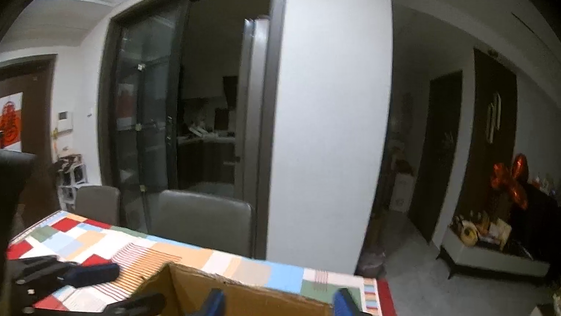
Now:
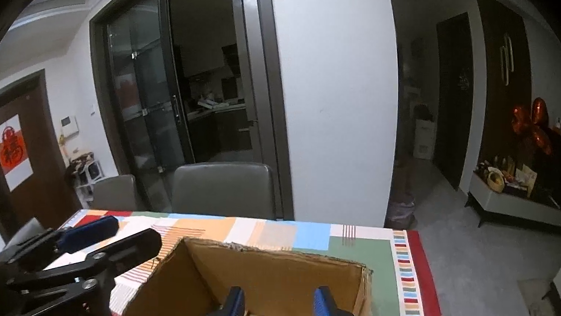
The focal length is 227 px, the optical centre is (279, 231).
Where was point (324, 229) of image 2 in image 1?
[297, 272]
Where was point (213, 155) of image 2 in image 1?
[194, 184]
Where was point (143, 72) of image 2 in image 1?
[145, 86]
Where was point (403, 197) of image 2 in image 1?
[374, 248]
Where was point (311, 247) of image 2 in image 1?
[284, 287]
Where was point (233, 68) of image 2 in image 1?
[228, 100]
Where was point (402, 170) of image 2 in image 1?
[376, 221]
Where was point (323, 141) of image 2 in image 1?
[304, 186]
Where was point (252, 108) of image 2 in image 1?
[241, 143]
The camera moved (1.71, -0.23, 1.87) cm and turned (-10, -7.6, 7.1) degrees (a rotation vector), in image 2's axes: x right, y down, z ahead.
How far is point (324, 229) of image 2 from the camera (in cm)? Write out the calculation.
Same point in image 1: (297, 272)
Lens distortion: small
Corrected for the turn = (297, 272) rotated by (10, 7.6, -7.1) degrees = (330, 228)
Parallax in x = 330 - 324 = 6 px, too small to triangulate
Estimated depth ≈ 50.6 cm
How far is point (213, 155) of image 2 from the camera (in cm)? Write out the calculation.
Same point in image 1: (194, 184)
Lens distortion: too large to triangulate
Estimated depth ≈ 333.9 cm
